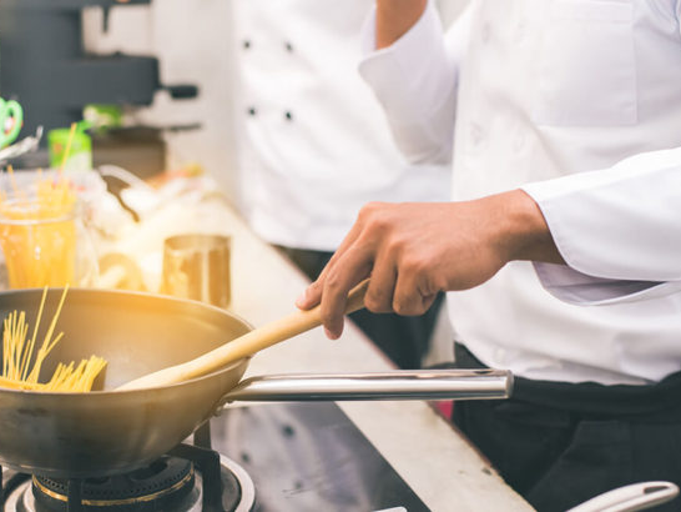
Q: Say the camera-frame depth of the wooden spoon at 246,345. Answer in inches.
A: The wooden spoon at 246,345 sits about 46.7 in away.
